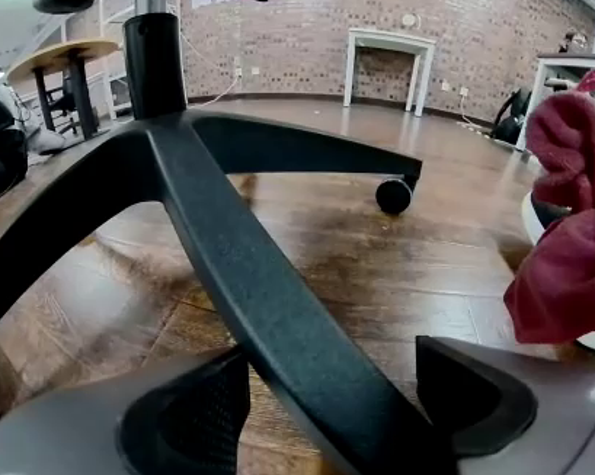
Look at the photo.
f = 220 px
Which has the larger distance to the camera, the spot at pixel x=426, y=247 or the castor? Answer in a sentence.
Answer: Between the spot at pixel x=426, y=247 and the castor, the greater distance from the camera belongs to the castor.
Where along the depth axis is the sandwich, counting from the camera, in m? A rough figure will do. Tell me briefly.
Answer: I don't see the sandwich anywhere in the frame.
